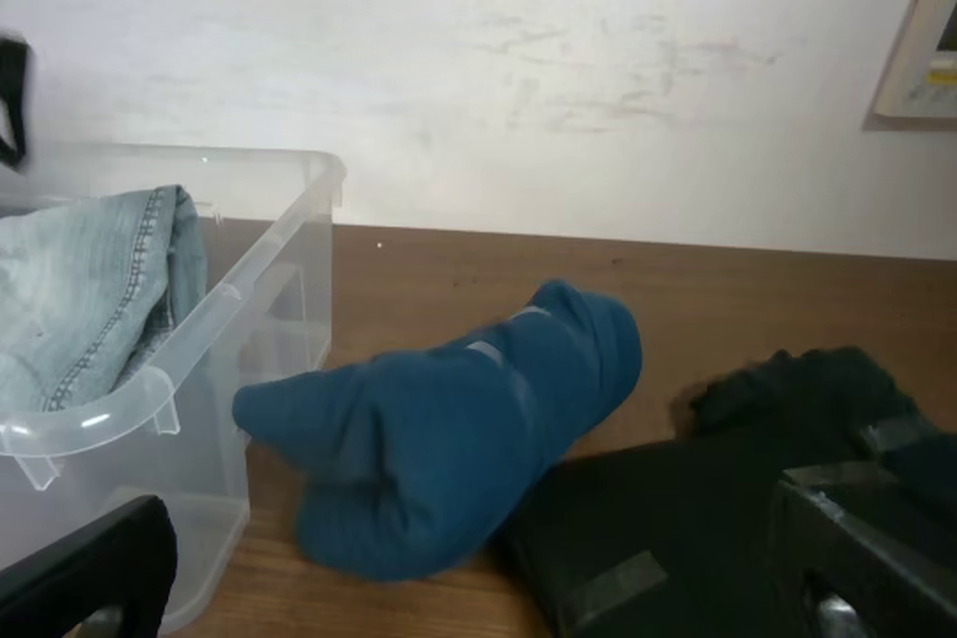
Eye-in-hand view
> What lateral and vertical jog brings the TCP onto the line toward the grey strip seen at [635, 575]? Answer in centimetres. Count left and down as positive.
-7.0, 10.7
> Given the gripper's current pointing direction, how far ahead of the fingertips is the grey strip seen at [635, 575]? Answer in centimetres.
8.4
